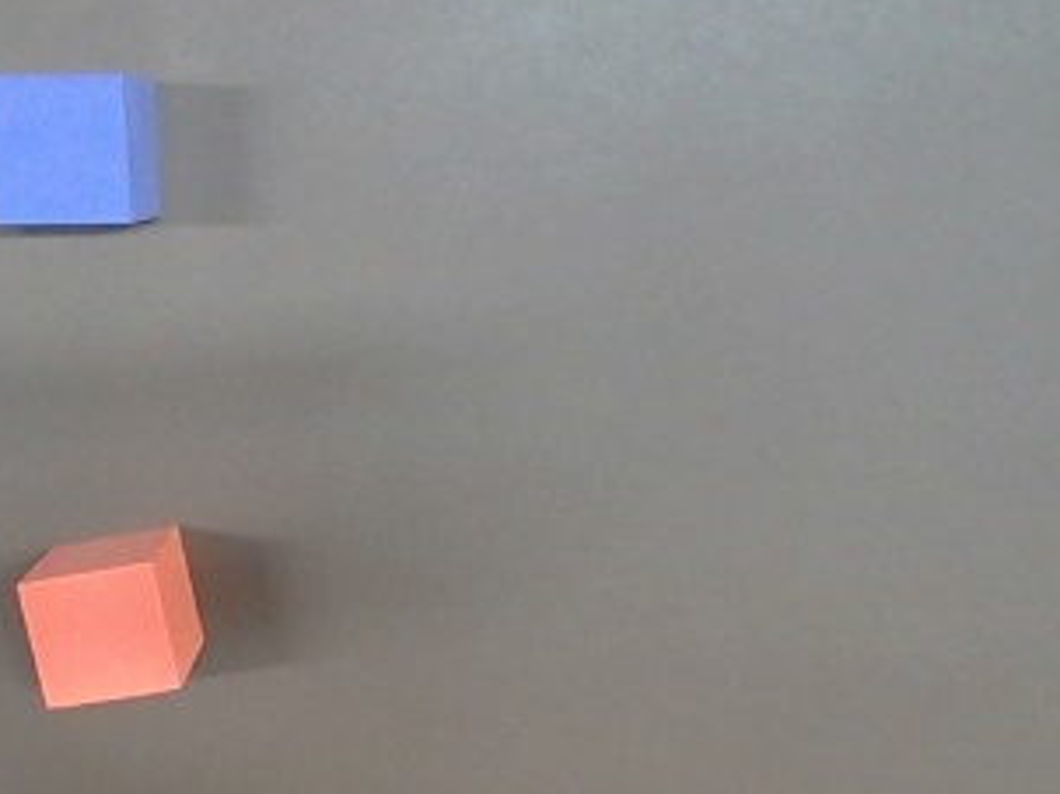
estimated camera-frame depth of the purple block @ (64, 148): 55.2 centimeters
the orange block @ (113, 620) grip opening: 7.7 centimeters
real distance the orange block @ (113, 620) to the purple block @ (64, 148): 20.3 centimeters
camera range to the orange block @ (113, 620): 59.3 centimeters
